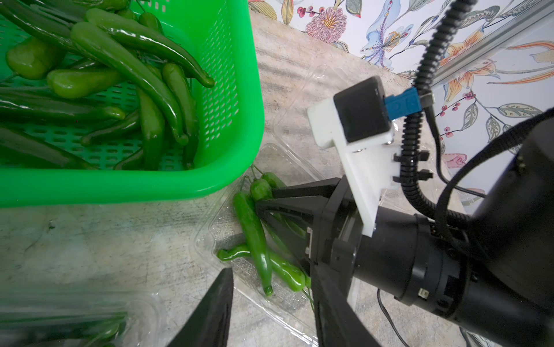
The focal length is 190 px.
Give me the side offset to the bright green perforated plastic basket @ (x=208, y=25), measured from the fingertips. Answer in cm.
7.7 cm to the left.

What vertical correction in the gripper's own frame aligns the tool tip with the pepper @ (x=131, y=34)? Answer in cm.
10.8 cm up.

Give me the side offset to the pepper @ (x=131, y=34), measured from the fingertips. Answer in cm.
11.4 cm to the left.

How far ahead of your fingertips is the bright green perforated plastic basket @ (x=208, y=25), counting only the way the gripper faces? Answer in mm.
About 211 mm.

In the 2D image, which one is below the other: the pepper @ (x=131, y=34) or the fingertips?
The fingertips.

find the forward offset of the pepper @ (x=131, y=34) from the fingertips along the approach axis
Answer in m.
About 0.122 m.

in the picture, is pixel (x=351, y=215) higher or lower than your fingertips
Higher.

